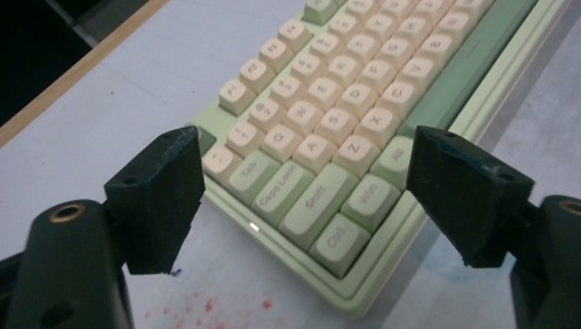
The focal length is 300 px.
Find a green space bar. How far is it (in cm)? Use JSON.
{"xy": [443, 102], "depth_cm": 14.1}
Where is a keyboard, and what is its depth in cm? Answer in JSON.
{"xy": [370, 69], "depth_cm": 16.3}
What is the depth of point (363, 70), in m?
0.163
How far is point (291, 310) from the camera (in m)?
0.142
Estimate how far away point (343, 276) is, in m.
0.122
